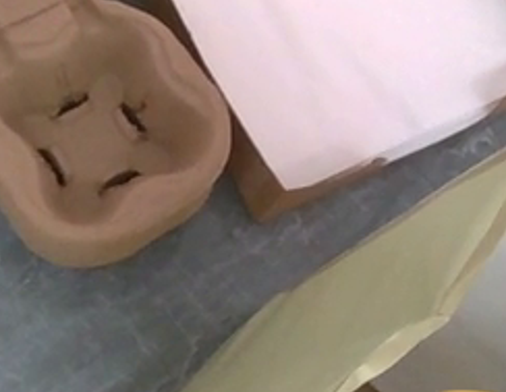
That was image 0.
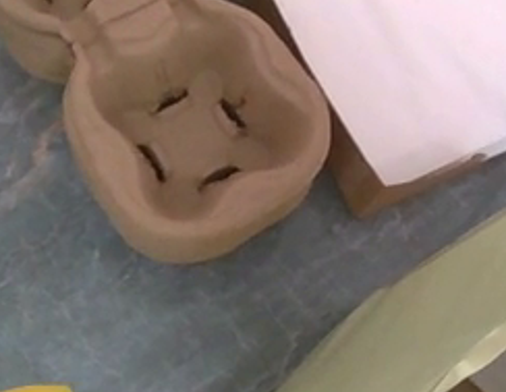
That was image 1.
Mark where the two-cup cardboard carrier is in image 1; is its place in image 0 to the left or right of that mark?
left
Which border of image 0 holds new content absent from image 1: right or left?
right
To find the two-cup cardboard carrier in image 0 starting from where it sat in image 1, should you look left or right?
left
